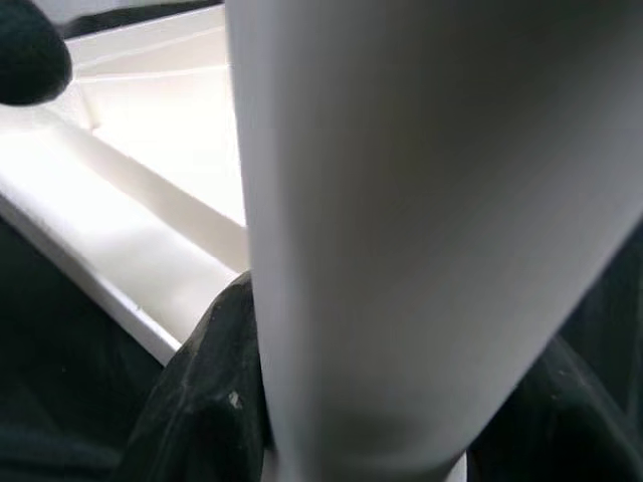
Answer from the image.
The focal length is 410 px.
Give me the range from the camera to the spot at [301, 420]. A rough figure will do. Tell me briefly.
Answer: 60 mm.
which is nearer, the spot at [478, 116] or the spot at [106, 214]
Tell me briefly.
Answer: The spot at [478, 116] is nearer the lens.
Judging from the image, how far is the spot at [301, 420] from the spot at [223, 299]? A rough figure will do. Tell me briefly.
Answer: That's roughly 23 mm.
From the camera's point of view, is the spot at [140, 239] or the spot at [223, 299] farther away? Tell me briefly.
Answer: That would be the spot at [140, 239].
Now determine: the spot at [80, 218] or the spot at [291, 418], which is farther from the camera? Tell me briefly.
Answer: The spot at [80, 218] is further.
For the log: distance between the spot at [80, 218] and the spot at [106, 214]? A rough figure will do. Tell me briefly.
Answer: Roughly 13 mm.
How much distance lies between the spot at [478, 116] and the spot at [140, 239], point to point? A rough figure will do. Tell me briefly.
Answer: Looks like 207 mm.
